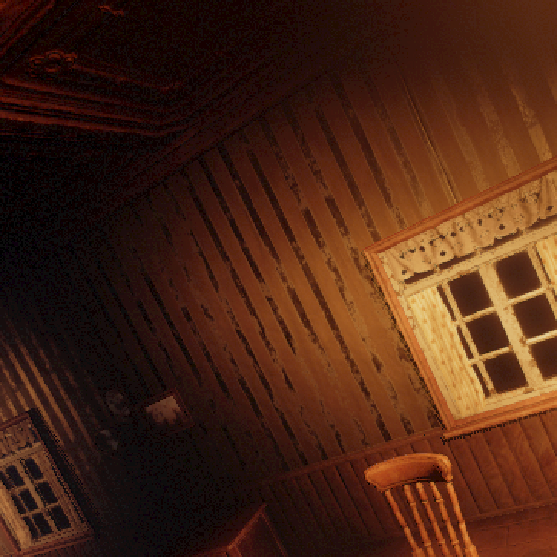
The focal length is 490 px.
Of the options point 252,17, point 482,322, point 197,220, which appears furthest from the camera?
point 482,322

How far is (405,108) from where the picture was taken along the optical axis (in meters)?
3.53

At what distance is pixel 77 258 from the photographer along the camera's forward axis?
5295 millimetres

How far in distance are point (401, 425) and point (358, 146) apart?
2.30 m

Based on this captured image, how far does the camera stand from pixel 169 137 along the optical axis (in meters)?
4.30

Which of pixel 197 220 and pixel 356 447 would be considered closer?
pixel 356 447

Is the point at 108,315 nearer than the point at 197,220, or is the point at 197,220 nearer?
the point at 197,220

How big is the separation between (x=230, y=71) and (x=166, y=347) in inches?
104

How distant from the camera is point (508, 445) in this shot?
355 cm

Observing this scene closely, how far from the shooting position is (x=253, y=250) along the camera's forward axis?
4340 mm

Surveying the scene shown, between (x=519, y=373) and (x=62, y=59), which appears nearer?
(x=62, y=59)

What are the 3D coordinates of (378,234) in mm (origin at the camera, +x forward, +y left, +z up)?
(3791, -799, 341)

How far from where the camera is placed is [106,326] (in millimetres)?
5305

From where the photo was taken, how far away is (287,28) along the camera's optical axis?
335 centimetres

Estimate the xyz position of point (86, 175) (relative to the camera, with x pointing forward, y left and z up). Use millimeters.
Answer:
(4375, 1493, 809)

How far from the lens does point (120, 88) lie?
3279 mm

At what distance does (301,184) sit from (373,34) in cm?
119

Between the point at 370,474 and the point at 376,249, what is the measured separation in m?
1.67

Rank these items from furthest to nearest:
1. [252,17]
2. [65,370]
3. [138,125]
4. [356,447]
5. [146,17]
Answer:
[65,370] > [356,447] > [138,125] > [252,17] > [146,17]

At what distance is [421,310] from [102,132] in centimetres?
261

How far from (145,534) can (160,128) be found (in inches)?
172

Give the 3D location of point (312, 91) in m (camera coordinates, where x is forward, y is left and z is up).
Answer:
(3.84, -0.29, 1.41)

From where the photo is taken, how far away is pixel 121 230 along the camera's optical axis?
496 cm
